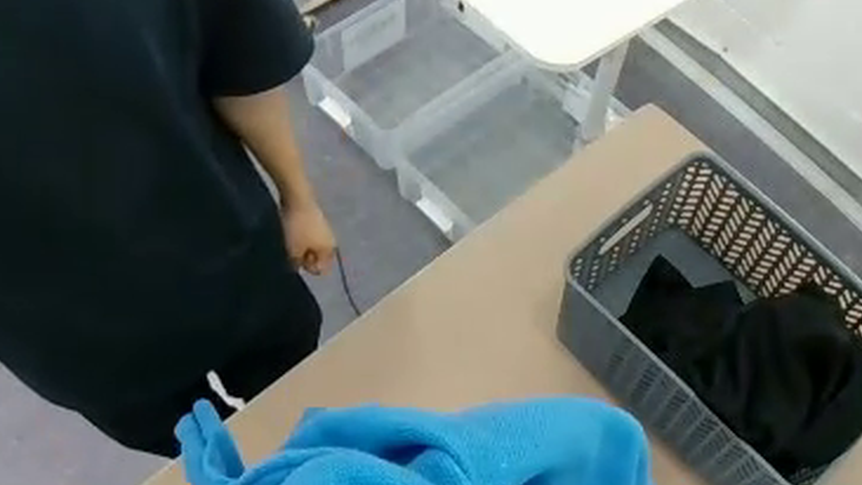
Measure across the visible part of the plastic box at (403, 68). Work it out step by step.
Actual size ~ 30.6 cm
Opposite edges: (349, 18), (438, 101)
Size in pixels = sqrt((438 - 349)**2 + (101 - 18)**2) = 122 px
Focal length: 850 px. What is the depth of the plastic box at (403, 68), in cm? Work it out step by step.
Depth = focal length * actual size / size in pixels = 850 * 30.6 / 122 = 213.2 cm
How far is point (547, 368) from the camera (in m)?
0.850
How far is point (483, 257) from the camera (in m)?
0.904
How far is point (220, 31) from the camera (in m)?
0.646
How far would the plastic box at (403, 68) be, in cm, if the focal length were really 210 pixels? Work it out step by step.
Depth = focal length * actual size / size in pixels = 210 * 30.6 / 122 = 52.7 cm
